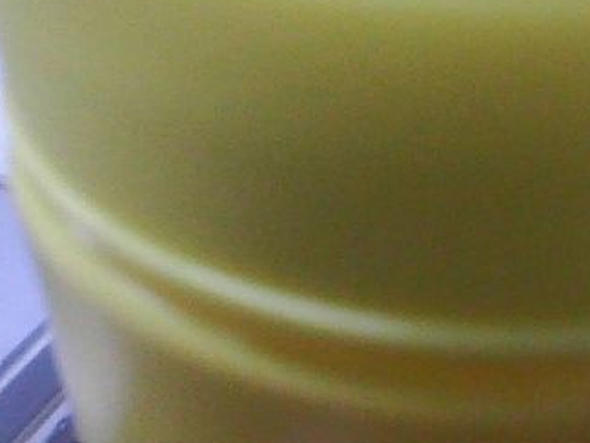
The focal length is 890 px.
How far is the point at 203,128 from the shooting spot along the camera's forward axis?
0.126 metres

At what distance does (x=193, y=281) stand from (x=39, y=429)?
0.315ft

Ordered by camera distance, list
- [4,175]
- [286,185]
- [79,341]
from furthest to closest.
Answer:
[4,175], [79,341], [286,185]

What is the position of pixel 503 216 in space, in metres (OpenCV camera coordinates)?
(0.025, -0.001, 0.106)

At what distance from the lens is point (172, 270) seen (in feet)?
0.434

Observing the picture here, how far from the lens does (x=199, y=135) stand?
125 millimetres

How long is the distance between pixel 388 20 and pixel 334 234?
0.103ft

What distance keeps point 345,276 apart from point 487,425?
0.030 metres

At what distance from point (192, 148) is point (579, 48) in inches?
2.10

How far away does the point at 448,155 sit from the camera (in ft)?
0.357

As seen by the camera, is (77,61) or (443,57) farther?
(77,61)

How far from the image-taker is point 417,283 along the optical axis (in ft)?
0.321

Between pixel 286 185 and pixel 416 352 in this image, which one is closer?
pixel 416 352

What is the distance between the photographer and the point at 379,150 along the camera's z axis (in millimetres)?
109

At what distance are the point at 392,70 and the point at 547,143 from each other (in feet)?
0.071

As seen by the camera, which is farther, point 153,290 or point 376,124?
point 153,290

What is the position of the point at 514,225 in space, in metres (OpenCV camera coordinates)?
(0.026, 0.000, 0.106)

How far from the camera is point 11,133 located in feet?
0.968

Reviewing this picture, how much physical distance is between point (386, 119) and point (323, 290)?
0.025 m

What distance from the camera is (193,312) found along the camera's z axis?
0.117 meters

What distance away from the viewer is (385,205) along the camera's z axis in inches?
4.08

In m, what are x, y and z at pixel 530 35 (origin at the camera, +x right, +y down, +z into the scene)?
(0.030, -0.024, 0.113)

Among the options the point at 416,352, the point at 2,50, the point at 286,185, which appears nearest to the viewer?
the point at 416,352
